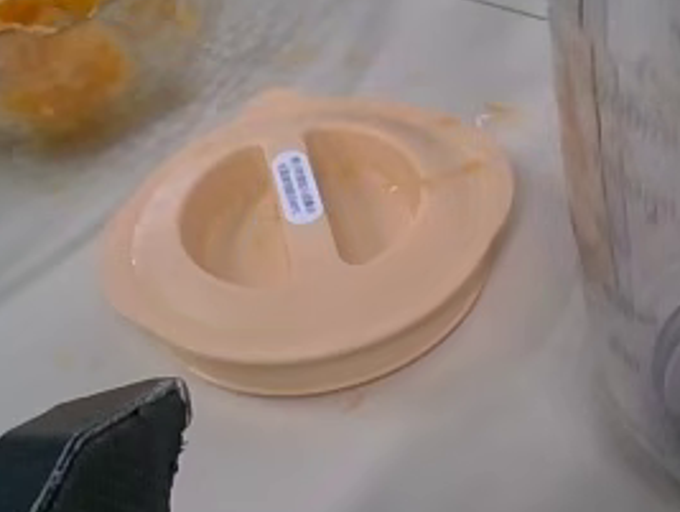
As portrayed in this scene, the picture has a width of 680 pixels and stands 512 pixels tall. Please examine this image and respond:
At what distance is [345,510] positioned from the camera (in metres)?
0.267

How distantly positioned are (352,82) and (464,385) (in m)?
0.169

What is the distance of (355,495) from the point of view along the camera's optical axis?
27.0cm

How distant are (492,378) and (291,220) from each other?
7.9 cm

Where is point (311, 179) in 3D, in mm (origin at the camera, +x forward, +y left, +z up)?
(329, 9, 24)

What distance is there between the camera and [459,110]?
0.392 meters

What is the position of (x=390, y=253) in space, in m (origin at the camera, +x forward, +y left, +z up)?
(0.307, -0.016, 0.000)

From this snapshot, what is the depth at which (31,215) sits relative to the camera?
38.1 cm

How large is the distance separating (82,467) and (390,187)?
10.71 inches

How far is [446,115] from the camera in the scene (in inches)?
14.19

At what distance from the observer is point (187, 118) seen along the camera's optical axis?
416mm

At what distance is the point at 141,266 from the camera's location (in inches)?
12.66

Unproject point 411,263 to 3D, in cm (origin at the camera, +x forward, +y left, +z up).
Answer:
(30.5, -2.2, -0.3)

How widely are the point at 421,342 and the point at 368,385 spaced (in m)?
0.020

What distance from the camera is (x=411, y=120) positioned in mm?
359

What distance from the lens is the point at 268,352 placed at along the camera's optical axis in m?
0.292
